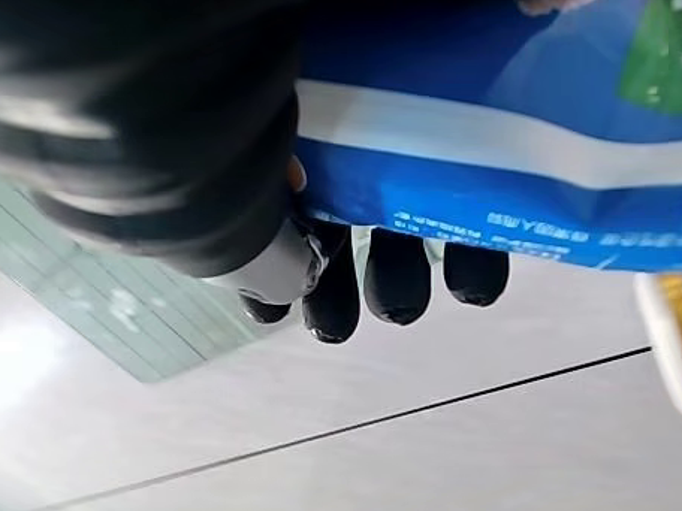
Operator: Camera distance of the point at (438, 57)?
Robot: Depth: 8.8 centimeters.
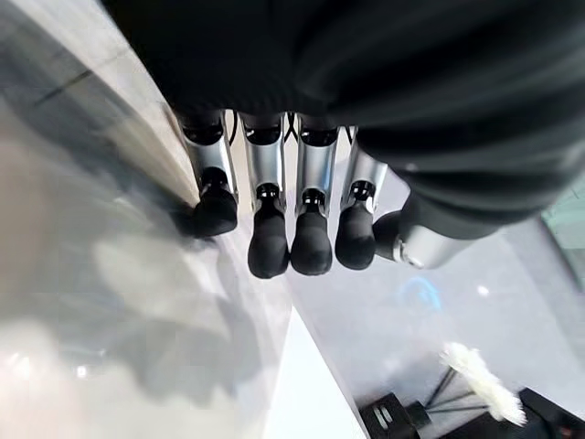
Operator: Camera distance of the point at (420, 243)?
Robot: Depth: 10.5 centimeters.
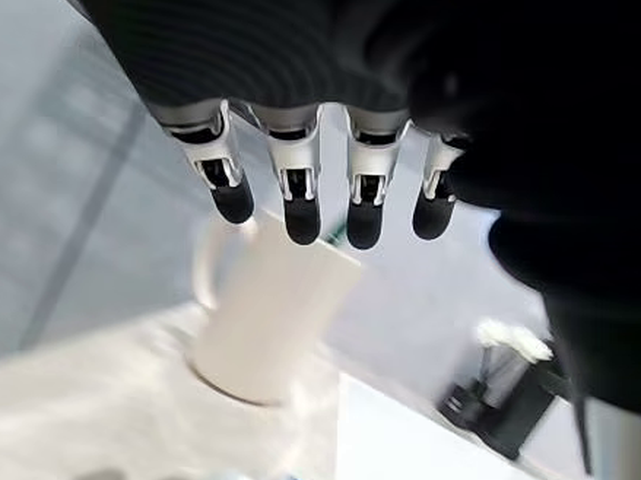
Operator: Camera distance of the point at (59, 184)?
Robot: Depth: 61.9 centimeters.
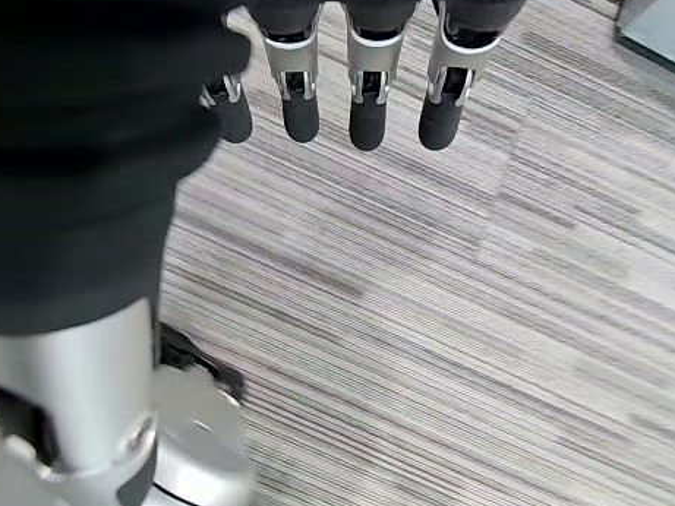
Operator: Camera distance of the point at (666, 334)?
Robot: Depth: 65.7 centimeters.
